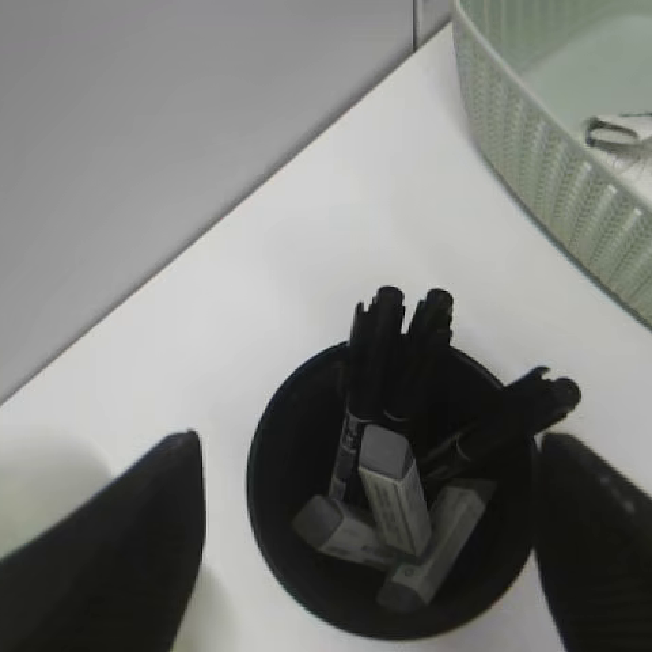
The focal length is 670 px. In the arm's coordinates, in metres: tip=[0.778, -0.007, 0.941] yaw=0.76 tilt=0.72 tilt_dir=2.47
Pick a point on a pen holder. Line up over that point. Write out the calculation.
Pen holder: at (294, 444)
Going straight down, the gripper lands at: (389, 501)
Error right in the picture: about -0.030 m
Error up in the picture: about 0.016 m
Picture right, in the arm's axes = (cos(yaw), sin(yaw)) = (cos(0.76), sin(0.76)) = (0.725, 0.689)
Picture up, in the arm's axes = (-sin(yaw), cos(yaw)) = (-0.689, 0.725)
Move = error right * picture right + error up * picture up = -0.030 * (0.725, 0.689) + 0.016 * (-0.689, 0.725) = (-0.033, -0.009) m
Target = tip + move = (0.778, -0.007) + (-0.033, -0.009) = (0.745, -0.016) m
Distance to move = sqrt((-0.033)^2 + (-0.009)^2) = 0.034 m
Already lined up (within 0.02 m)? 0.034 >= 0.02, so no
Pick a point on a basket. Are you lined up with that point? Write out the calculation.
Basket: at (545, 64)
Going straight down, the gripper lands at: (389, 501)
Error right in the picture: about 0.075 m
Error up in the picture: about 0.221 m
Picture right, in the arm's axes = (cos(yaw), sin(yaw)) = (cos(0.76), sin(0.76)) = (0.725, 0.689)
Picture up, in the arm's axes = (-sin(yaw), cos(yaw)) = (-0.689, 0.725)
Move = error right * picture right + error up * picture up = 0.075 * (0.725, 0.689) + 0.221 * (-0.689, 0.725) = (-0.098, 0.212) m
Target = tip + move = (0.778, -0.007) + (-0.098, 0.212) = (0.680, 0.205) m
Distance to move = sqrt((-0.098)^2 + 0.212^2) = 0.234 m
Lined up (within 0.02 m)? 0.234 >= 0.02, so no
